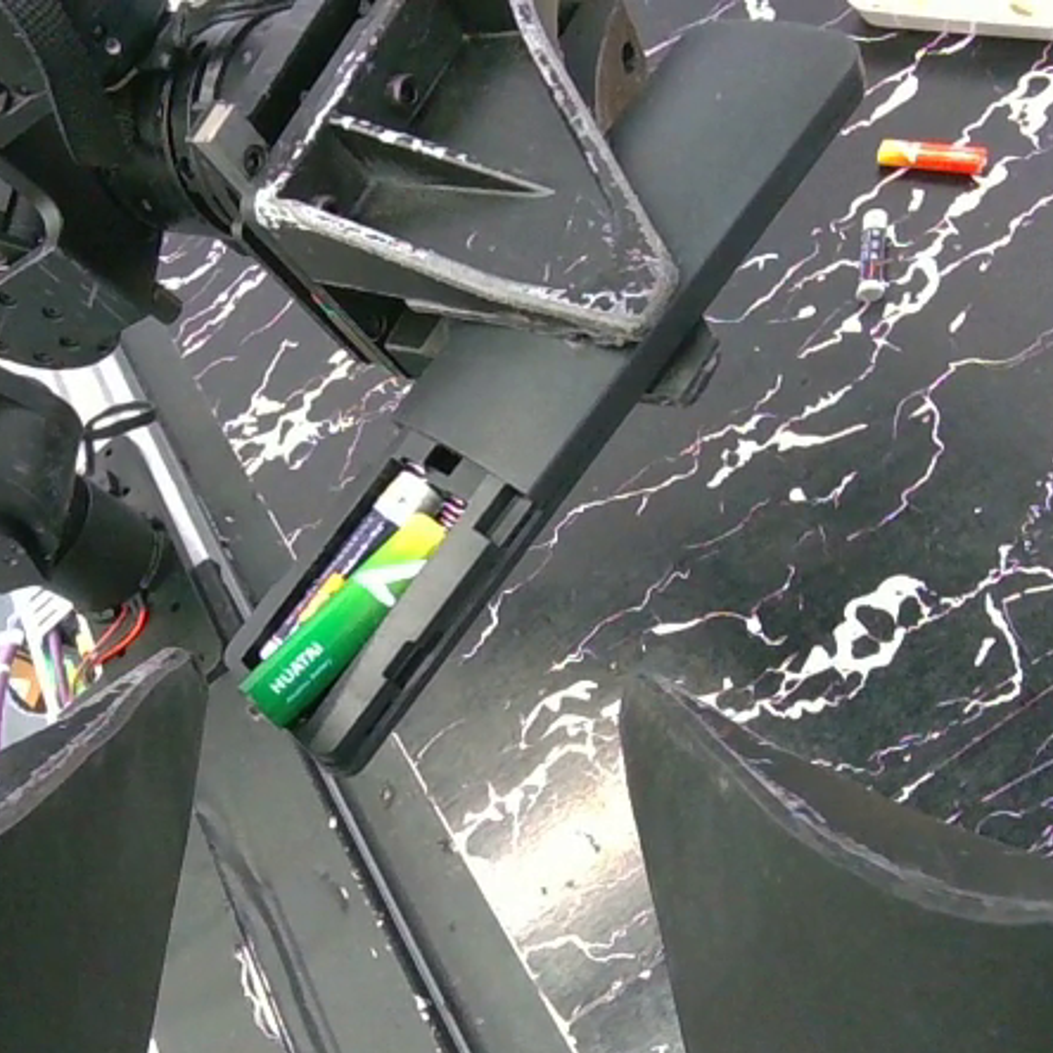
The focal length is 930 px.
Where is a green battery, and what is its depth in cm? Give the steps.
Location: (288, 686)
Edges: (260, 711), (444, 529)
Size in the image = √((444 - 260)² + (711 - 529)²) = 259 px
True size ≈ 4.2 cm
Depth = focal length · true size / size in the image = 930 · 4.2 / 259 = 15.1 cm
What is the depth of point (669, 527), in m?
0.40
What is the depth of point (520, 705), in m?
0.39
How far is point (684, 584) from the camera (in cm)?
38.2
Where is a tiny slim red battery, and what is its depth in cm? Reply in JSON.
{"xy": [914, 155], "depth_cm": 40.2}
